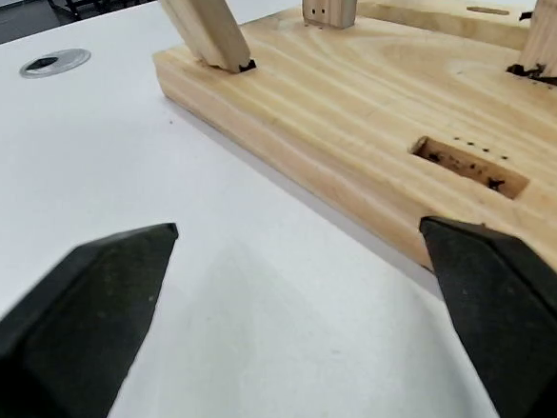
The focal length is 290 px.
Input: Does the camera see pixel (419, 283) from a shorter distance than pixel (181, 216)?
Options: No | Yes
Output: Yes
Input: Find the depth of pixel (52, 54).
Options: 22 inches | 11 inches
Output: 11 inches
Input: Give me the range from the camera to pixel (67, 33).
Options: 13 inches | 25 inches
Output: 13 inches
Input: distance camera pixel (51, 130)
Options: 4 inches | 2 inches | 1 inch | 8 inches
Output: 8 inches
Input: Where along the depth axis is pixel (385, 72), counting from the camera?
Options: 2 inches | 7 inches | 4 inches | 11 inches
Output: 7 inches
Input: Tell me the distance from the viewpoint to pixel (89, 203).
Options: 11 inches | 6 inches | 3 inches | 2 inches
Output: 6 inches
